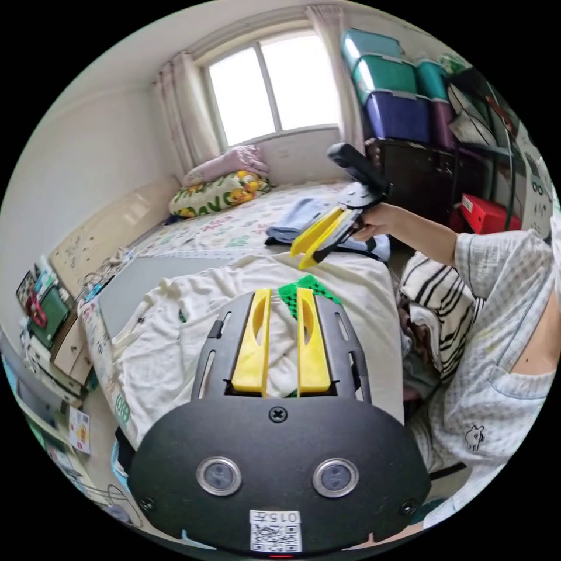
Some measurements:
Prompt: Roughly how far is the surface at (174, 294) from the surface at (182, 400) in the actual scene?
Response: The real-world distance between the surface at (174, 294) and the surface at (182, 400) is approximately 484 mm.

Prompt: Roughly how far is the surface at (156, 196) from the surface at (384, 325) in the actual scene?
Response: The actual distance between the surface at (156, 196) and the surface at (384, 325) is close to 3668 mm.

Prompt: Which of the surface at (384, 325) and the surface at (174, 294) is the camera farther from?
Response: Measured from the camera, the farther of the surface at (384, 325) and the surface at (174, 294) is the surface at (174, 294).

